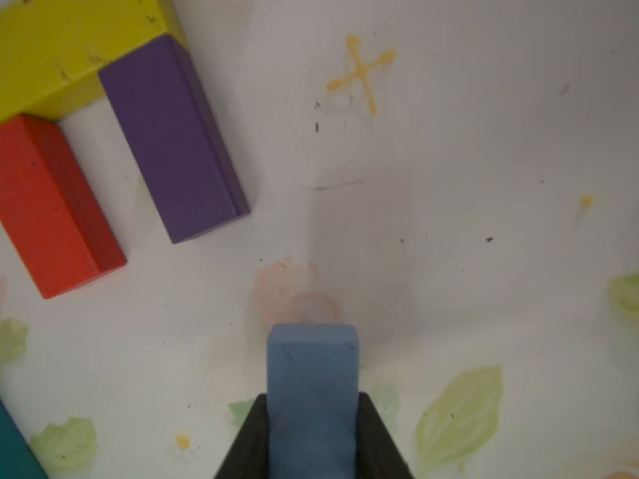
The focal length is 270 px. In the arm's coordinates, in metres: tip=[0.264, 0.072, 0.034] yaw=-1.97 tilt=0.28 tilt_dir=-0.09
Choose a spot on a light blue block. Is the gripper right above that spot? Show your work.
Light blue block: at (312, 365)
Spot straight below the gripper: (313, 400)
Error right in the picture ≈ 0.001 m
Error up in the picture ≈ 0.022 m
Picture right, in the arm's axes = (cos(yaw), sin(yaw)) = (cos(-1.97), sin(-1.97)) = (-0.389, -0.921)
Picture up, in the arm's axes = (-sin(yaw), cos(yaw)) = (0.921, -0.389)
Move = error right × picture right + error up × picture up = 0.001 × (-0.389, -0.921) + 0.022 × (0.921, -0.389) = (0.020, -0.009) m
New position = tip + move = (0.264, 0.072) + (0.020, -0.009) = (0.284, 0.063) m
Distance to move = √(0.020² + (-0.009)²) = 0.022 m
Lined up (within 0.02 m)? 0.022 ≥ 0.02, so no
